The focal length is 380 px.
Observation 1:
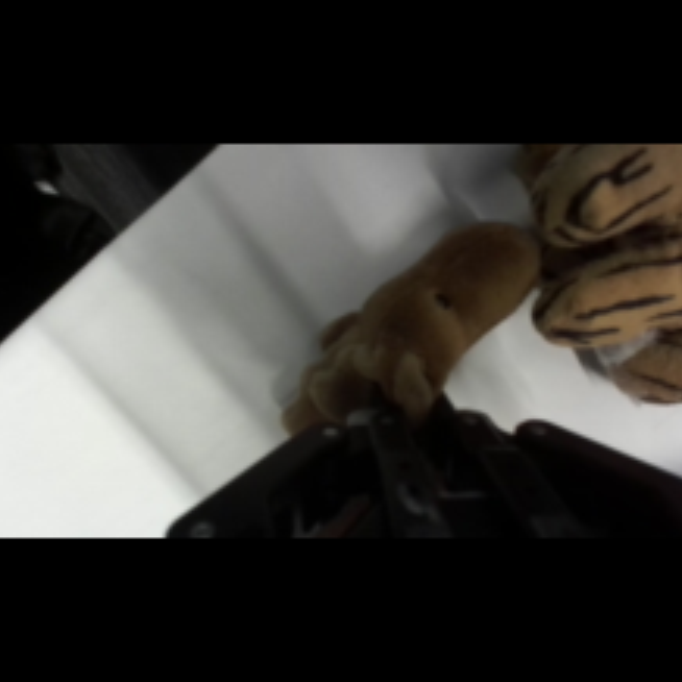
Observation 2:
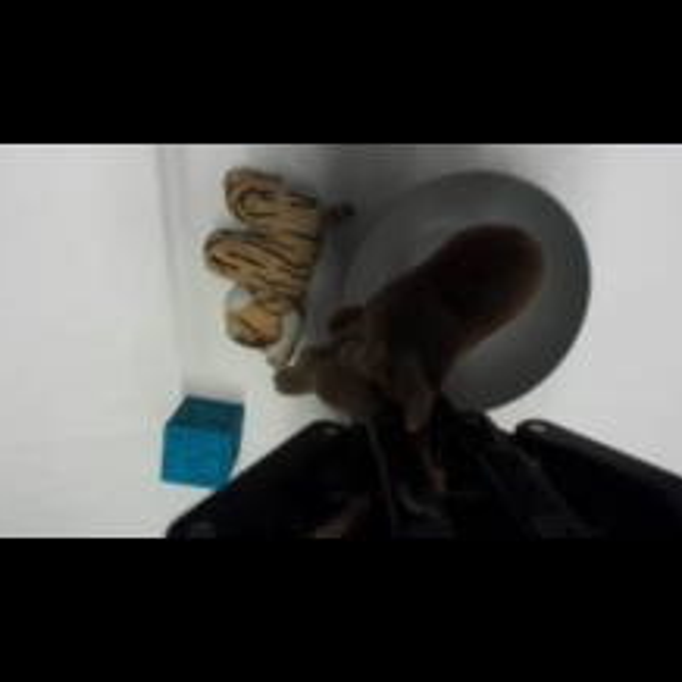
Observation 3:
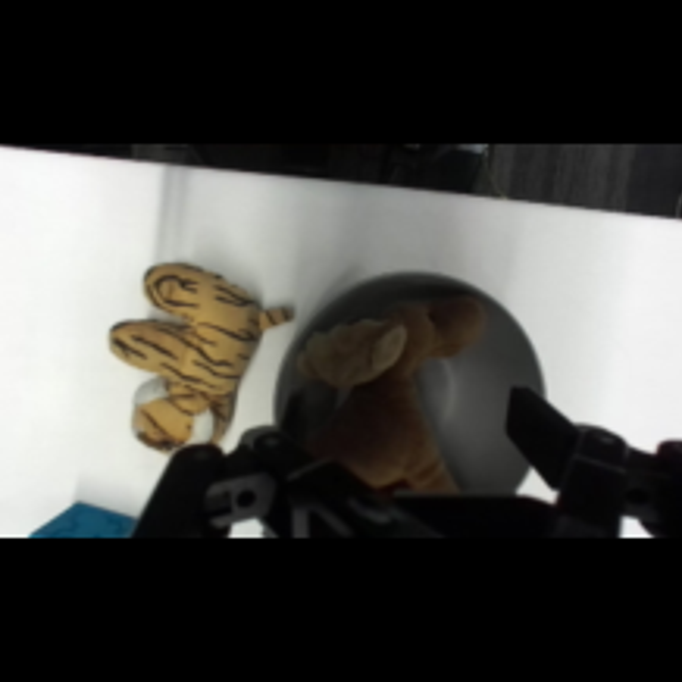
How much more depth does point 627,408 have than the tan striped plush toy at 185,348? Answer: 7.2 cm
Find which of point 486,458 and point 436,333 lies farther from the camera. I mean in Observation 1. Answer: point 436,333
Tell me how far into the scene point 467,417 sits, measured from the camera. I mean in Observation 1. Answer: 12.1 cm
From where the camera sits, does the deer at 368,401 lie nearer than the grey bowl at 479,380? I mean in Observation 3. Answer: yes
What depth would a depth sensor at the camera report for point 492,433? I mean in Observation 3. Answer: 28.3 cm
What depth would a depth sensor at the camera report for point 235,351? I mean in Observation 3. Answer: 26.0 cm
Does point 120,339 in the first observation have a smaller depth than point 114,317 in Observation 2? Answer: yes
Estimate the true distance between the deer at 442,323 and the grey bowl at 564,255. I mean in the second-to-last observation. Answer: 20.6 cm
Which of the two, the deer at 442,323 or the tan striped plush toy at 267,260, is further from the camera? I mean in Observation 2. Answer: the tan striped plush toy
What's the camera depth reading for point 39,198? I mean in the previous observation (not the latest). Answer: 30.1 cm
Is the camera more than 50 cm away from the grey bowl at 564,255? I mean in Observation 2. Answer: no
